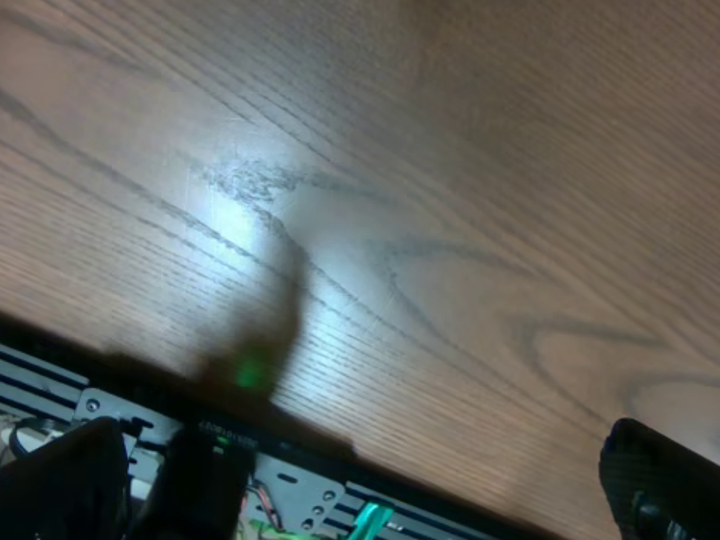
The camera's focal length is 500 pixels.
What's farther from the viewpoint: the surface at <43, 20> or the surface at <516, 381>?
the surface at <516, 381>

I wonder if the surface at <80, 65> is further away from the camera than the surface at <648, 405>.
no

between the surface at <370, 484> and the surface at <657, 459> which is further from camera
the surface at <370, 484>

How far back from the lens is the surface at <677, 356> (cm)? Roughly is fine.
~35cm

